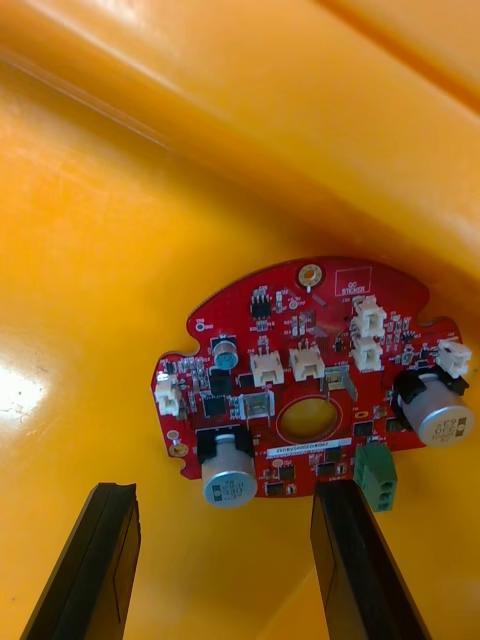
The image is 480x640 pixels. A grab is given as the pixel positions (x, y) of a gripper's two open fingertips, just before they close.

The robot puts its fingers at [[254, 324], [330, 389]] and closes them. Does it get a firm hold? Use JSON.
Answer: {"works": false, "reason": "slips"}

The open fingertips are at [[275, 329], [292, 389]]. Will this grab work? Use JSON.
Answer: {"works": true}

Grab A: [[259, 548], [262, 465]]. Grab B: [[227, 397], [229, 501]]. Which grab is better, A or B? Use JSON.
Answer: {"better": "B", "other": "finger_hits_object"}

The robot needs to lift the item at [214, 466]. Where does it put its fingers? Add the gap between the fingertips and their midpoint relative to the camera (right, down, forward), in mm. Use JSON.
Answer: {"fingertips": [[164, 457], [287, 451]], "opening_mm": 38, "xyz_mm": [-1, 44, 121]}

